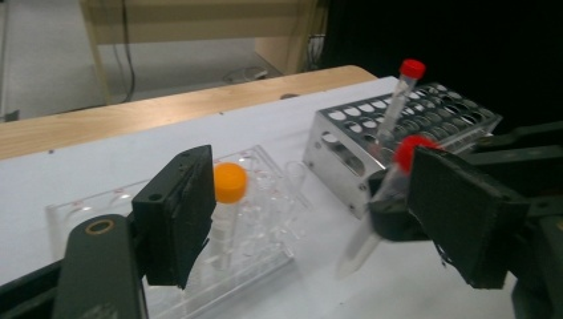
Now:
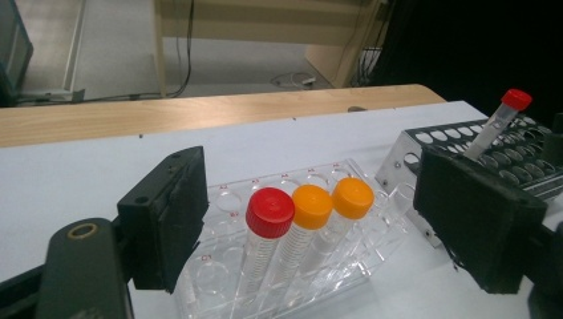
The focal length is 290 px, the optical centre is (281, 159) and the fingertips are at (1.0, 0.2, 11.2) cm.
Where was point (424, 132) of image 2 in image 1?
[337, 110]
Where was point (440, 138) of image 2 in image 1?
[353, 114]
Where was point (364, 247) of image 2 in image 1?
[275, 229]
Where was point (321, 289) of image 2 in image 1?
[242, 276]
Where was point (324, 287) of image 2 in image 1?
[244, 275]
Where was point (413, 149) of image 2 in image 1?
[328, 128]
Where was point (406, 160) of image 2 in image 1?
[326, 139]
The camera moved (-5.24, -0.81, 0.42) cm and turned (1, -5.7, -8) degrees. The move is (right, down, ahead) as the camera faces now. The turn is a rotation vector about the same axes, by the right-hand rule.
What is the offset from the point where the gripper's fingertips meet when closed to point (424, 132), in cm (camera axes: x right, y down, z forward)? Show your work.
In image 1: (337, 110)
Lens distortion: small
Without the rotation = (337, 110) rotated by (-1, 5.7, 8) degrees = (373, 124)
Parallax in x = 373 - 424 = -51 px
Pixels from centre = 373 - 281 = 92 px
Depth = (focal length * move right - pixels from centre * move ahead) / parallax = (290 * (-5.24) - 92 * 0.42) / (-51) = (-1519.6 - 38.64) / (-51) = -1558.24 / (-51) = 30.6 cm
Right of the camera = (x - centre x) * depth / focal length = (424 - 281) * 30.6 / 290 = 15.1 cm
Down from the camera = (y - centre y) * depth / focal length = (132 - 159) * 30.6 / 290 = -2.8 cm
Offset = (right, down, depth) - fingertips = (15.1, -2.8, 30.6) - (1.0, 0.2, 11.2) = (14.1, -3.0, 19.4) cm
Between the fingers? no
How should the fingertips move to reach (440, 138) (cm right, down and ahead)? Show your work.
In image 1: (353, 114)
Lens distortion: small
Without the rotation = (353, 114) rotated by (-1, 5.7, 8) degrees = (390, 131)
Parallax in x = 390 - 440 = -50 px
Pixels from centre = 390 - 281 = 109 px
Depth = (focal length * move right - pixels from centre * move ahead) / parallax = (290 * (-5.24) - 109 * 0.42) / (-50) = (-1519.6 - 45.78) / (-50) = -1565.38 / (-50) = 31.3 cm
Right of the camera ≈ 17.3 cm
Down from the camera ≈ -2.3 cm
Offset = (right, down, depth) - fingertips = (17.3, -2.3, 31.3) - (1.0, 0.2, 11.2) = (16.3, -2.5, 20.1) cm
Between the fingers? no
